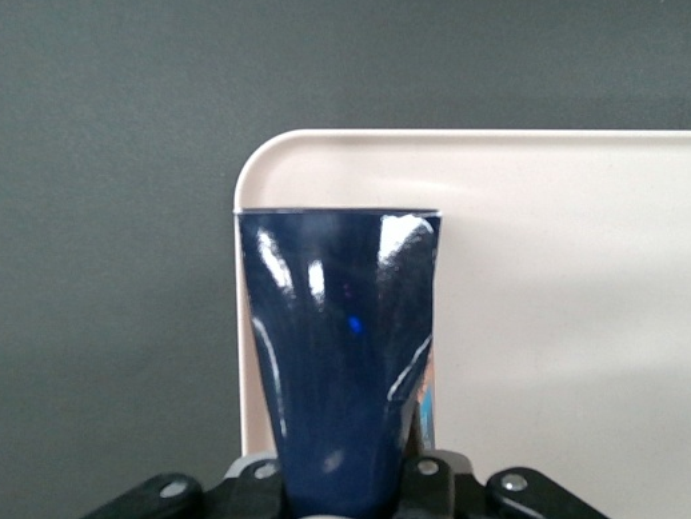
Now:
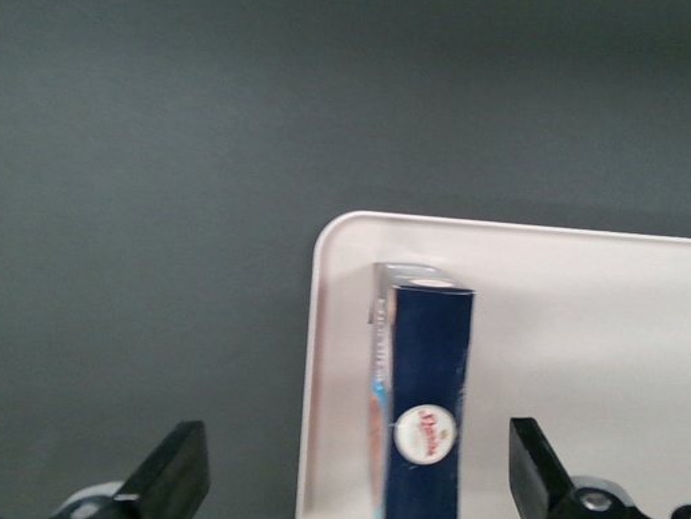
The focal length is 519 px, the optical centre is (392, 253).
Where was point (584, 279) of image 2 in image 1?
[663, 210]
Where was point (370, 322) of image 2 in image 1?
hidden
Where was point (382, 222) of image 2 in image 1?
[331, 143]
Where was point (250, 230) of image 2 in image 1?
[136, 172]
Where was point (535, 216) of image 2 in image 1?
[574, 117]
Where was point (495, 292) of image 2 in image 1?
[519, 241]
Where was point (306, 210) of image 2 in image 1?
[215, 135]
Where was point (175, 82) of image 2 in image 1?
out of view
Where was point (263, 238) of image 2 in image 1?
[156, 182]
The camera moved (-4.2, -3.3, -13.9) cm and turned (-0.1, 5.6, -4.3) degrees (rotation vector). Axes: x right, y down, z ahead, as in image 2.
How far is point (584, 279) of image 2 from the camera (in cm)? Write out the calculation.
Same point in image 1: (663, 210)
Lens distortion: small
Without the rotation = (663, 210) rotated by (0.1, -5.6, 4.3) degrees = (604, 229)
Disparity in y = 229 - 279 = -50 px
Pixels from centre = 229 - 253 = -24 px
Depth = (focal length * move down - pixels from centre * move ahead) / disparity = (519 * (-3.3) - (-24) * (-13.9)) / (-50) = (-1712.7 - 333.6) / (-50) = -2046.3 / (-50) = 40.9 cm
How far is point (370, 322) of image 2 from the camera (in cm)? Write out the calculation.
Same point in image 1: hidden, so can't triangulate
Depth by eye ≈ 38.6 cm
